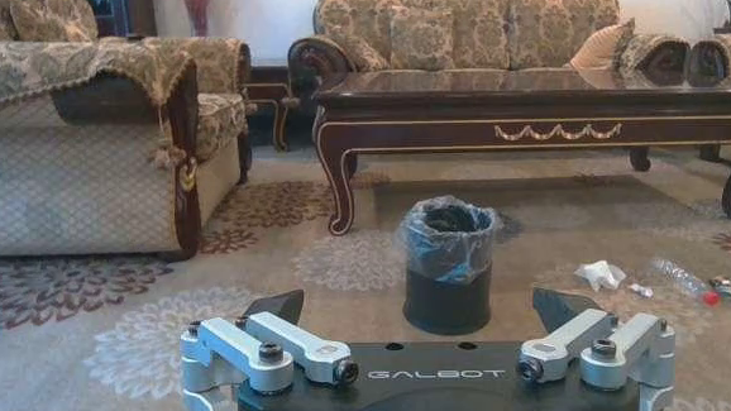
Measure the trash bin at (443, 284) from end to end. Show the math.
Actual span ≈ 34.9 cm
Edges: (440, 333), (451, 198)
Span in the image = √((451 - 440)² + (333 - 198)²) = 135 px
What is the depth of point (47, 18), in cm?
172.0
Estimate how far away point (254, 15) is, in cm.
350.4
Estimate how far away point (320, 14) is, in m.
3.247
